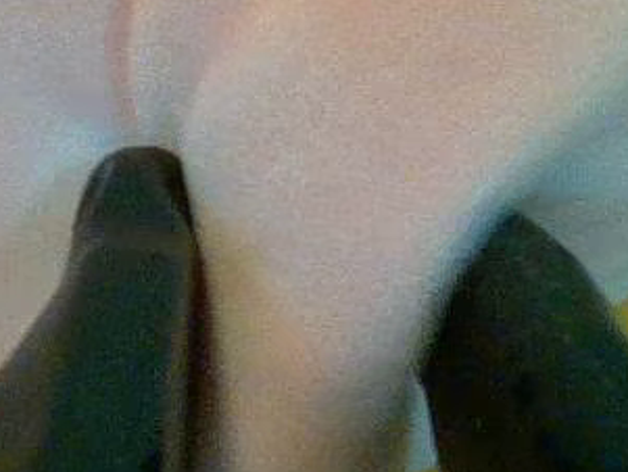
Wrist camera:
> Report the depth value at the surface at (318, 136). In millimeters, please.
73 millimeters from the camera.
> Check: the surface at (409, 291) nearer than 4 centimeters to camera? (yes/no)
No.
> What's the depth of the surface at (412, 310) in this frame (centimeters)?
It's 7.2 centimeters away.
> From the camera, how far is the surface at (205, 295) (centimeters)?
About 7.6 centimeters from the camera.
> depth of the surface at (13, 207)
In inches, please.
It's roughly 3.6 inches from the lens.
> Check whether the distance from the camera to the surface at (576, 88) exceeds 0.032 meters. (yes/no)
Yes.
